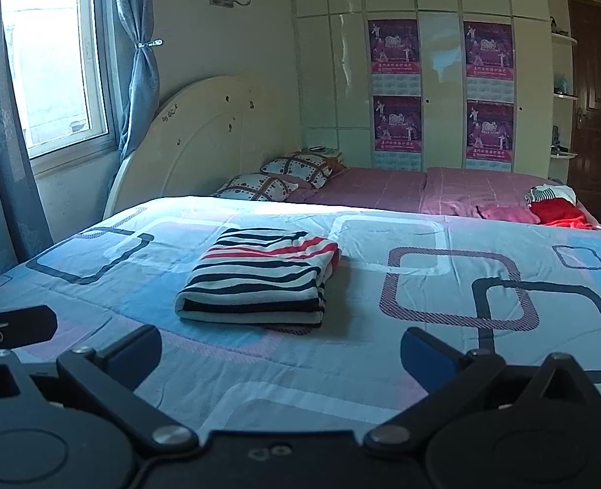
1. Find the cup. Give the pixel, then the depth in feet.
I don't see any cup in this image.
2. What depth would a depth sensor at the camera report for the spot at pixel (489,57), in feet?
About 7.7 feet.
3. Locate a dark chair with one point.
I don't see a dark chair.
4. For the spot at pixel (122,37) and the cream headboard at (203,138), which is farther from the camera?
The cream headboard at (203,138) is the farther one.
